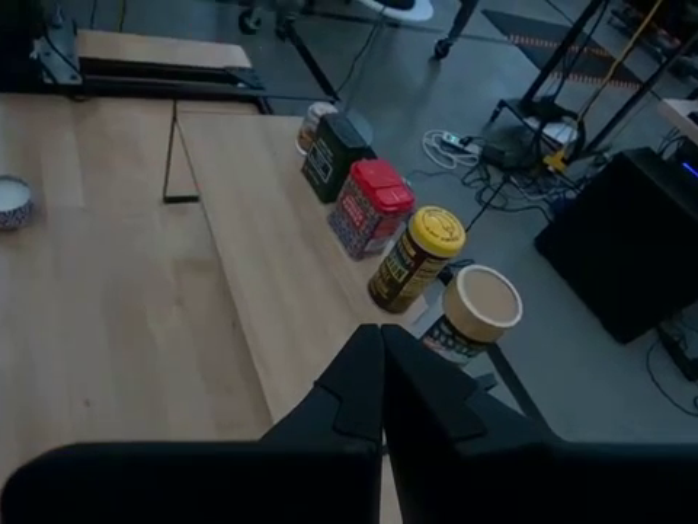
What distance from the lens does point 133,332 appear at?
513 millimetres

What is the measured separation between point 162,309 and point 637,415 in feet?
6.134

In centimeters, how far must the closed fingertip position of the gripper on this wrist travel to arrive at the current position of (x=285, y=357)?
30.5

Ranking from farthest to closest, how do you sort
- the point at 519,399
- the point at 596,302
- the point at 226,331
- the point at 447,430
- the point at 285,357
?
the point at 596,302 > the point at 519,399 > the point at 226,331 > the point at 285,357 > the point at 447,430

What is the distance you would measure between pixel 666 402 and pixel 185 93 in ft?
6.764

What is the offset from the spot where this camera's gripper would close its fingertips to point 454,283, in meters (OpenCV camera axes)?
(0.075, -0.002, 0.263)

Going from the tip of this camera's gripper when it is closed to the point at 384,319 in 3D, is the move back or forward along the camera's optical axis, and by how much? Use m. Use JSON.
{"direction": "forward", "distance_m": 0.354}

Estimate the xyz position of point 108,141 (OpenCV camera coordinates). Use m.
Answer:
(-0.350, -0.174, 0.674)

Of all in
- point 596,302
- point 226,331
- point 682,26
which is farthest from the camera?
point 682,26

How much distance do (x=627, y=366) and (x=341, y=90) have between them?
1.847m

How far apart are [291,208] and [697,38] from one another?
250.3 cm

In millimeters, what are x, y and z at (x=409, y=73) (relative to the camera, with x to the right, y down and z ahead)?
(366, -1145, 2876)

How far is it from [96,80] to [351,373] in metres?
0.815

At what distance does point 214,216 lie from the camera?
0.470 m

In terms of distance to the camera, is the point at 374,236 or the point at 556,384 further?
the point at 556,384

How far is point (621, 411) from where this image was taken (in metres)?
1.768

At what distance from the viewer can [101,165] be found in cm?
64.2

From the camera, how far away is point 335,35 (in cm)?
287.7

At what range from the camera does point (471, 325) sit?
360 millimetres

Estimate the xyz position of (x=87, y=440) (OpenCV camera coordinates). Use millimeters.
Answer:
(-247, 168, 435)

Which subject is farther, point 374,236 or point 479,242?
point 479,242

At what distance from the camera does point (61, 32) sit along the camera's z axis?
2.149ft

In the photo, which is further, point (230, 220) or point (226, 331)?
point (226, 331)

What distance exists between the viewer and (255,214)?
49.0cm

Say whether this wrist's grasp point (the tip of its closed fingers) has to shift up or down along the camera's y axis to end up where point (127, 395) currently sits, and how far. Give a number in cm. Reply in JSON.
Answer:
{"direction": "down", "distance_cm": 11.7}

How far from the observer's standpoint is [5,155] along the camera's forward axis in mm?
597

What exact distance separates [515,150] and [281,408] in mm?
2611
